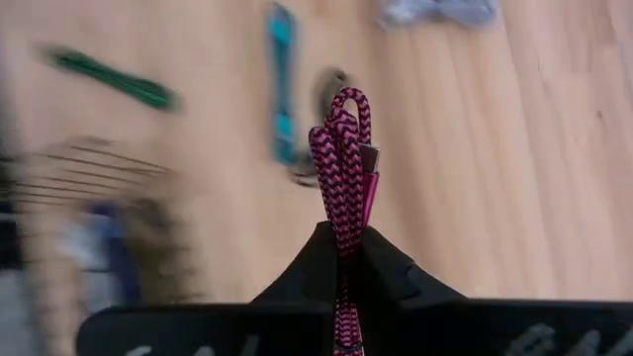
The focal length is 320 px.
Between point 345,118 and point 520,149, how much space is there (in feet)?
1.019

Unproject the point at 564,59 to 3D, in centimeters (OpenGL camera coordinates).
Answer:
(25.1, 12.1, -31.7)

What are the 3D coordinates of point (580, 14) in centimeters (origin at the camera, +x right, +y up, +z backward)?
(26.4, 16.4, -31.4)

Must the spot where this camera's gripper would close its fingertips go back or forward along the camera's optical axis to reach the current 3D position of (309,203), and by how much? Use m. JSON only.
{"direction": "forward", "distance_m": 0.249}

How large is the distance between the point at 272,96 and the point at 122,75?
0.191m

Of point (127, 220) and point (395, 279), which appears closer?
point (395, 279)

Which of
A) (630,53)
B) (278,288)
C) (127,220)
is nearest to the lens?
(278,288)

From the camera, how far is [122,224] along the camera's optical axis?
15.45 inches

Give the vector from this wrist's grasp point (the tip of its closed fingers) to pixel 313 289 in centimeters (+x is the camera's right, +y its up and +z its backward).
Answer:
(-1.1, -0.3, 4.6)

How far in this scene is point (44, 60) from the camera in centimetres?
40.5

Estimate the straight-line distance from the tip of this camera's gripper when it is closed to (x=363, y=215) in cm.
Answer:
1.9

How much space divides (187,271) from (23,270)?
228 millimetres

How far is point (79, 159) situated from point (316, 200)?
0.305m

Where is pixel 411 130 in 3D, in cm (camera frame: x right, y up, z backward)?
(10.4, 5.3, -34.0)

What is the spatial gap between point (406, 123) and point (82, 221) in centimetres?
41.1

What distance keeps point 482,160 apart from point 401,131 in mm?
88

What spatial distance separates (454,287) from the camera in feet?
1.108

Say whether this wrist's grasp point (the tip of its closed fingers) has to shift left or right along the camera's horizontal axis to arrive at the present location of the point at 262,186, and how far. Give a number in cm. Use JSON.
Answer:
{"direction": "left", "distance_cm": 6.9}

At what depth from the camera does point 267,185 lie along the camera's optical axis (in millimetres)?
365

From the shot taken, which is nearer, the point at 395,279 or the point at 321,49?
the point at 395,279

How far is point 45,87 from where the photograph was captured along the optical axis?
405 millimetres

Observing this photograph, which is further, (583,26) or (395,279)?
(583,26)

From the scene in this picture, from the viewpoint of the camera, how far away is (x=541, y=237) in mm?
325

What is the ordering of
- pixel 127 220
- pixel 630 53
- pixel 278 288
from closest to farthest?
pixel 278 288
pixel 630 53
pixel 127 220

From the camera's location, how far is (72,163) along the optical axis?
1.317ft

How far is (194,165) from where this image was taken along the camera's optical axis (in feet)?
1.238

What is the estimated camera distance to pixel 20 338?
414 mm
